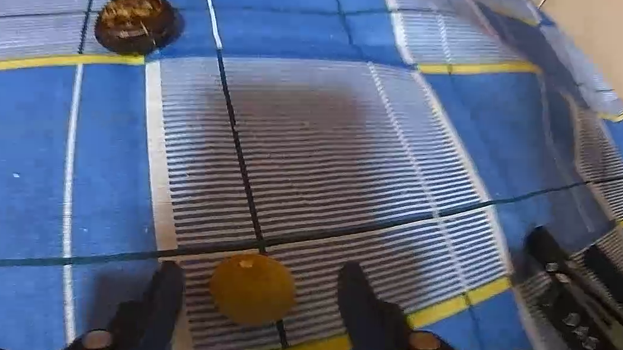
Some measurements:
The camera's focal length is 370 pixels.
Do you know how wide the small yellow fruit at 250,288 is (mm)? approximately 29mm
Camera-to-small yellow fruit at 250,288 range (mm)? approximately 117mm
